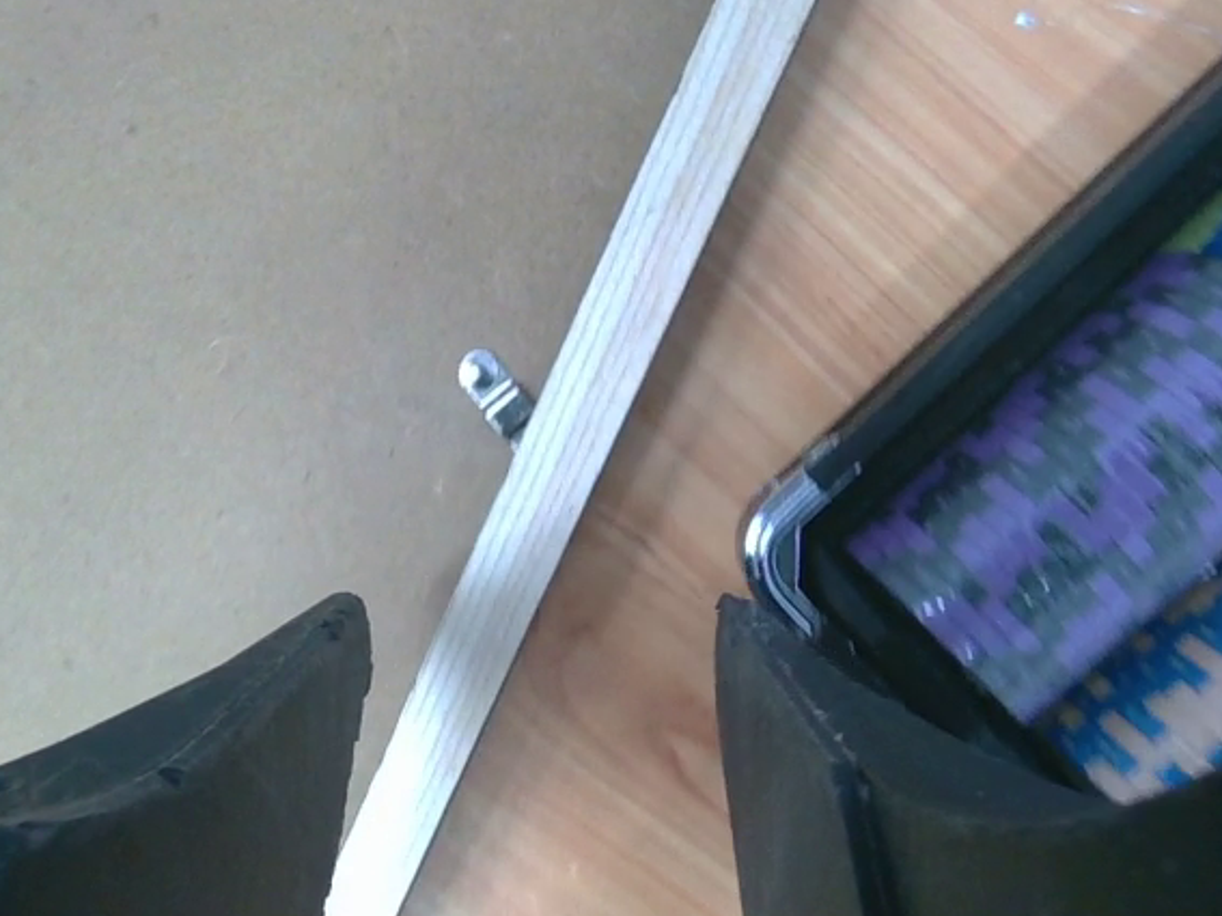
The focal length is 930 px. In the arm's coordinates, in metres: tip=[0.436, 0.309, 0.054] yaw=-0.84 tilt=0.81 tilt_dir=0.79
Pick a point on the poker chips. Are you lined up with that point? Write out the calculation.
Poker chips: at (1154, 449)
Going straight down, the gripper lands at: (542, 599)
Error right in the image ≈ 0.088 m
Error up in the image ≈ 0.027 m
Image right, in the arm's axes = (cos(yaw), sin(yaw)) = (cos(-0.84), sin(-0.84)) = (0.667, -0.745)
Image up, in the arm's axes = (-sin(yaw), cos(yaw)) = (0.745, 0.667)
Move = error right · image right + error up · image up = 0.088 · (0.667, -0.745) + 0.027 · (0.745, 0.667) = (0.079, -0.048) m
New position = tip + move = (0.436, 0.309) + (0.079, -0.048) = (0.515, 0.261) m
Distance to move = √(0.079² + (-0.048)²) = 0.092 m
Lined up (within 0.02 m)? 0.092 ≥ 0.02, so no
